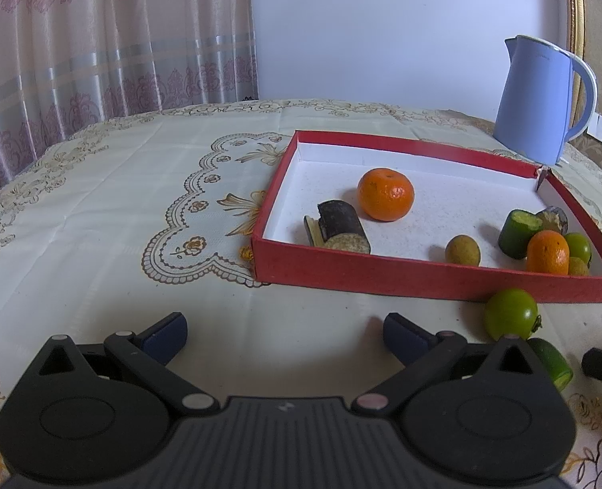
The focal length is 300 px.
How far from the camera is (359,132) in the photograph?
1.316ft

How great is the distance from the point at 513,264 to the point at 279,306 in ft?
0.60

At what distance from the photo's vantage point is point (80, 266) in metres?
0.18

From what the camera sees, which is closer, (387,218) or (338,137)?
(387,218)

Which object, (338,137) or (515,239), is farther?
(338,137)

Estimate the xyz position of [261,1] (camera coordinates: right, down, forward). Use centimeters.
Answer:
(-14.6, -99.2, 90.7)

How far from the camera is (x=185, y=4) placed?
2.305 feet

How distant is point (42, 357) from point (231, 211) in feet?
0.61

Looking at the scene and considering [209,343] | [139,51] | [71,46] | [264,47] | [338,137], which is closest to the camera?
[209,343]

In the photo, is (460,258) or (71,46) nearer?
(460,258)

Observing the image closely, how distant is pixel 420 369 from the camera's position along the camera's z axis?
0.240ft

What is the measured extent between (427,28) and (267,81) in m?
0.70

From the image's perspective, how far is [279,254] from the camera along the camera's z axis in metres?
0.16

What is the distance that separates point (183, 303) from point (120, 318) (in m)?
0.04

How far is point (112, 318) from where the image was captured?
0.491ft

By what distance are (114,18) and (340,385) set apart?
3.268 ft

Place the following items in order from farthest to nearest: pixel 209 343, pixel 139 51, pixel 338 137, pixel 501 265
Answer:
1. pixel 139 51
2. pixel 338 137
3. pixel 501 265
4. pixel 209 343

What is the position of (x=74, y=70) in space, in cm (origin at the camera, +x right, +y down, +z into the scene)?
(-58.8, -46.1, 50.7)

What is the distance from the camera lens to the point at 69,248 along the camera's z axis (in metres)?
0.20

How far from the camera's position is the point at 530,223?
0.18m

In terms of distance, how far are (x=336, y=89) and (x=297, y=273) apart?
1.11 meters

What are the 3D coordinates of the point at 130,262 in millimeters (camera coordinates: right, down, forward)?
(-121, 13, 187)

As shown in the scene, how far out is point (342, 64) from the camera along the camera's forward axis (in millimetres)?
990
